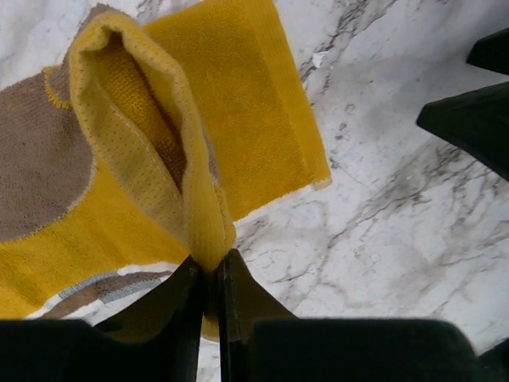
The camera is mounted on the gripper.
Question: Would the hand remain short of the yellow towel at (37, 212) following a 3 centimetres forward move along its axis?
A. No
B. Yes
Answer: B.

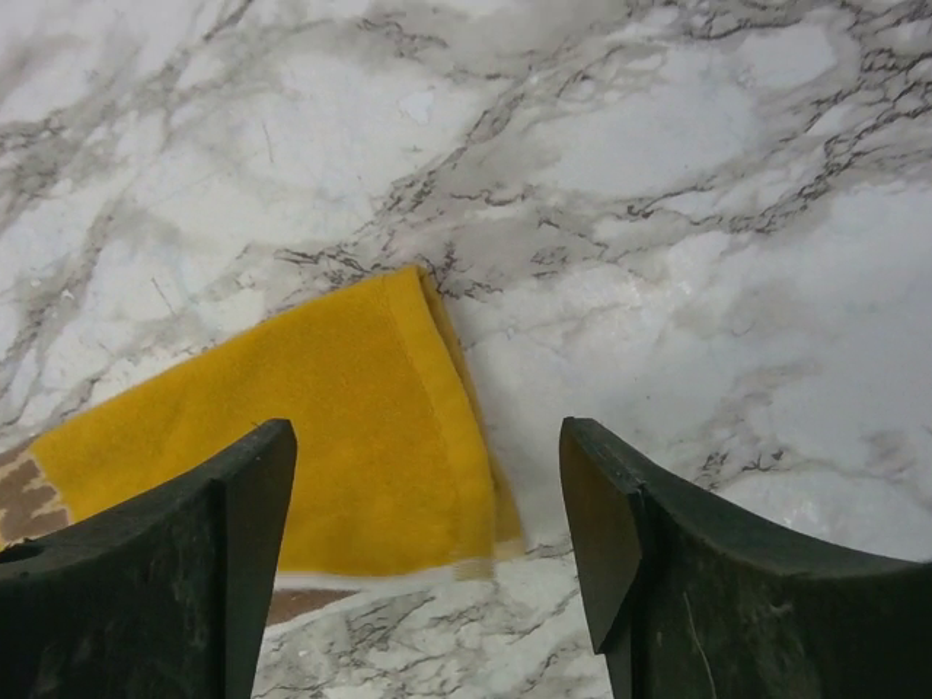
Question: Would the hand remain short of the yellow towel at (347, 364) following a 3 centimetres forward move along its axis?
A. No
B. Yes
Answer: B.

